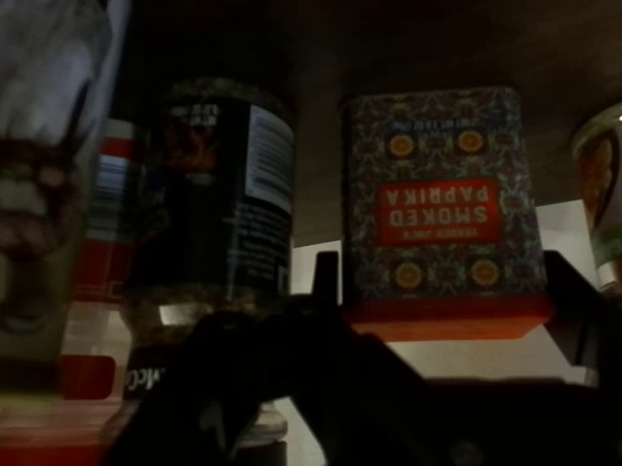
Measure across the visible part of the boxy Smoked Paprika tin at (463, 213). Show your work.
Real size ≈ 5.9 cm
Edge pixels: (342, 219), (534, 211)
Size in the image = √((534 - 342)² + (219 - 211)²) = 192 px
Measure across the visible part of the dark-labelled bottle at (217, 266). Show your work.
Real size ≈ 4.6 cm
Edge pixels: (134, 254), (287, 277)
Size in the image = √((287 - 134)² + (277 - 254)²) = 155 px
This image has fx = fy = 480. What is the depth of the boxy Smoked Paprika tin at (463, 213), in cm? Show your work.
Distance from the camera = focal length × real size / size in the image = 480 × 5.9 / 192 = 14.8 cm
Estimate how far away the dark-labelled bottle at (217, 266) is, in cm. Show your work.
Distance from the camera = focal length × real size / size in the image = 480 × 4.6 / 155 = 14.2 cm
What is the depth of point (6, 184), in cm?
7.8
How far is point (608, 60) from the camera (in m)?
0.16
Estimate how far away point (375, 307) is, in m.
0.14
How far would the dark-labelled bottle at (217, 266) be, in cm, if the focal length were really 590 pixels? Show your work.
Distance from the camera = focal length × real size / size in the image = 590 × 4.6 / 155 = 17.5 cm
